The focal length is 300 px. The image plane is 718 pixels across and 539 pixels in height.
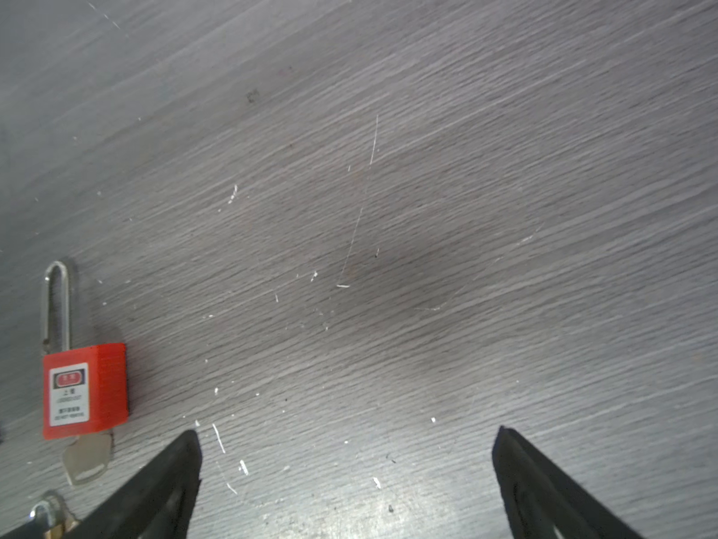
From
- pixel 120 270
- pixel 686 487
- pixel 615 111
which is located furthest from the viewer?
pixel 120 270

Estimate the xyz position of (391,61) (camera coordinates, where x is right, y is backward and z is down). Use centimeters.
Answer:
(1.9, -18.2, -11.7)

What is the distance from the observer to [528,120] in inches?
6.54

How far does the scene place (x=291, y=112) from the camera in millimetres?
188

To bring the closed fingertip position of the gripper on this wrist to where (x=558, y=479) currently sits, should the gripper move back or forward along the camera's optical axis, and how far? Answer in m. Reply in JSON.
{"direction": "back", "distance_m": 0.023}

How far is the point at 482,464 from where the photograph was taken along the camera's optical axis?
0.151 meters

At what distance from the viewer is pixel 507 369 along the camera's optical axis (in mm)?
154

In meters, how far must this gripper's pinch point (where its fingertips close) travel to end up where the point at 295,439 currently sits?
0.087

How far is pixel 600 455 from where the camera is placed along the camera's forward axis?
0.144 metres

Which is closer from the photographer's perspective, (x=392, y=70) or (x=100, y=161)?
(x=392, y=70)

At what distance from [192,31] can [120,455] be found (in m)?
0.266

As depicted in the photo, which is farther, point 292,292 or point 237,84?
point 237,84

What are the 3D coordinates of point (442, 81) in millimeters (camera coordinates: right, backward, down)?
(47, -176, -101)

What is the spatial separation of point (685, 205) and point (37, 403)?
0.391 meters

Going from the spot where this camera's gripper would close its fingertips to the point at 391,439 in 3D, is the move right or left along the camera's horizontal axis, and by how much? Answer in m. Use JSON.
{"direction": "right", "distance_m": 0.021}

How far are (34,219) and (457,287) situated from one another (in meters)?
0.293

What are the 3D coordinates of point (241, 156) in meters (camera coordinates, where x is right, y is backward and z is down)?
(-0.075, -0.190, -0.067)

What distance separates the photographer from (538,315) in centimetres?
15.5

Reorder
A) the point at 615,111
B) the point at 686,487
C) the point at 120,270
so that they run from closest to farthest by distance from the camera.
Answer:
the point at 686,487, the point at 615,111, the point at 120,270

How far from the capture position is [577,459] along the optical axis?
14.5 cm

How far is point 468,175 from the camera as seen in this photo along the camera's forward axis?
0.168 meters

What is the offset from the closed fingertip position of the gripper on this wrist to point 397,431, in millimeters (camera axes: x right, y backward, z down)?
(24, -64, 28)

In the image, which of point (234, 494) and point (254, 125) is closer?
point (234, 494)

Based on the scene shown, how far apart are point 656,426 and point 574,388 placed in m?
0.036

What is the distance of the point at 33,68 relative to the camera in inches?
8.93

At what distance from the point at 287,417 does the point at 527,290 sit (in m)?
0.144
